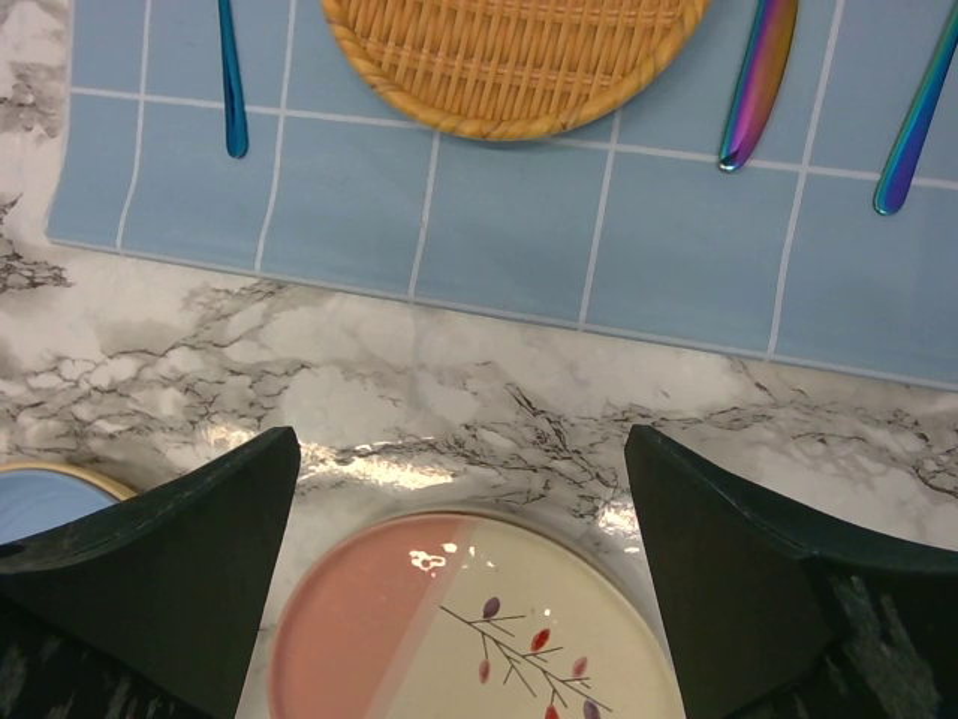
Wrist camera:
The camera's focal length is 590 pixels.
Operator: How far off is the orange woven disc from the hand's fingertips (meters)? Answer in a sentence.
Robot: It measures 0.186 metres.
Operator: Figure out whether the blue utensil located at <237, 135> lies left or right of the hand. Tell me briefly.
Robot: Looks like left.
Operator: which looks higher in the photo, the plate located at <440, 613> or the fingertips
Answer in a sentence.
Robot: The fingertips are higher in the photo.
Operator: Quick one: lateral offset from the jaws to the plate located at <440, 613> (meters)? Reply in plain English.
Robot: 0.015 metres to the left to line up with the plate located at <440, 613>.
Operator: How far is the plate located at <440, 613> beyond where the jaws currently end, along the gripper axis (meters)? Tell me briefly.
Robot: Around 0.011 metres forward.
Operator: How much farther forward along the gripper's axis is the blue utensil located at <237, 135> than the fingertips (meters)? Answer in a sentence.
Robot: That'd be 0.201 metres.
